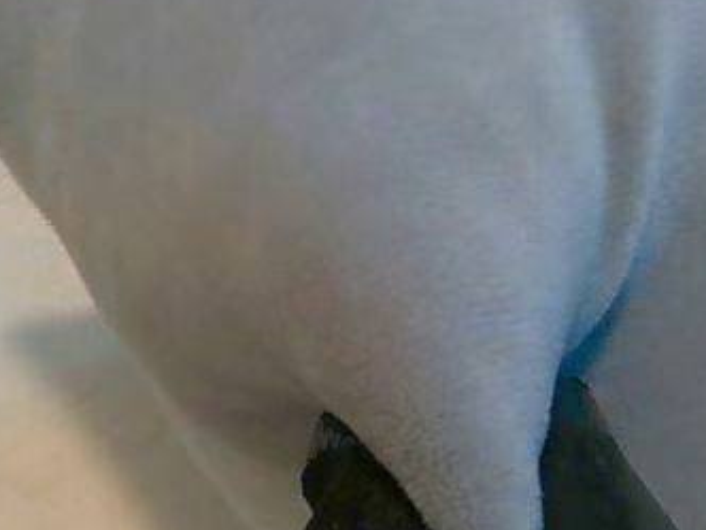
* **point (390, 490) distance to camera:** 7 cm
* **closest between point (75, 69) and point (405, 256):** Point (405, 256)
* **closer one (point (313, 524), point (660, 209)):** Point (313, 524)
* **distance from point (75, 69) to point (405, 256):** 12 cm
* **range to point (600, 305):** 9 cm
